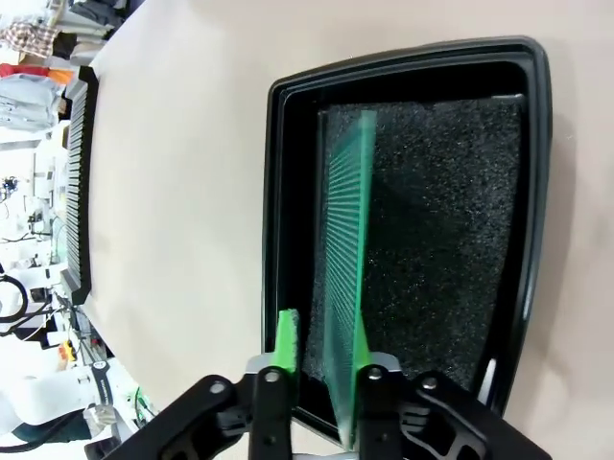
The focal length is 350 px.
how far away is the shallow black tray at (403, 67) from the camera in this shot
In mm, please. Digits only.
129
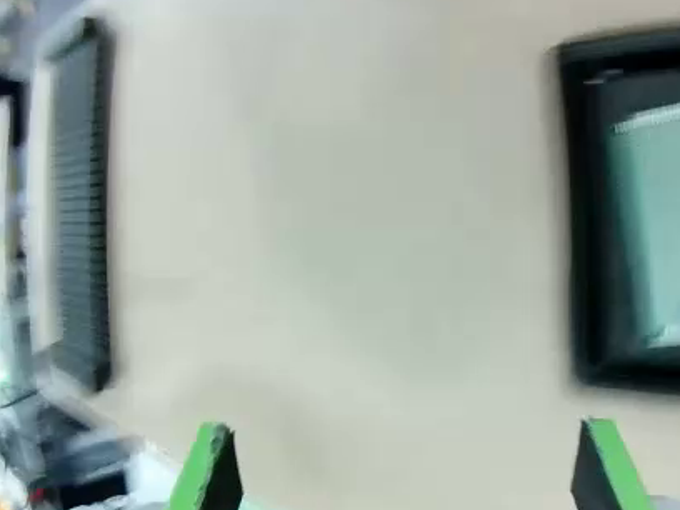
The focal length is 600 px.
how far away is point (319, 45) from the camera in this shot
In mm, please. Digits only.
456
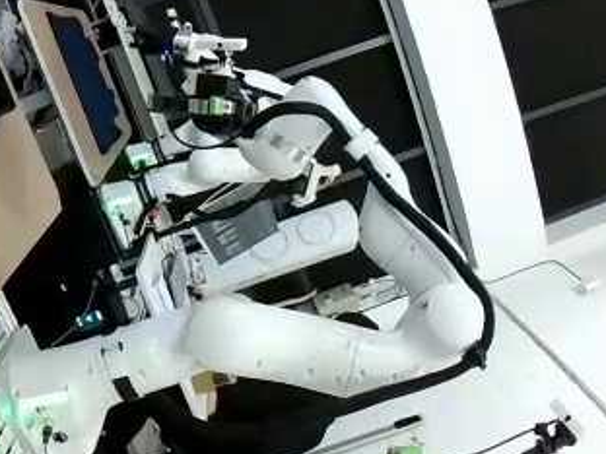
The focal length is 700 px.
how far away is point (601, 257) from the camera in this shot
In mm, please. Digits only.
4904
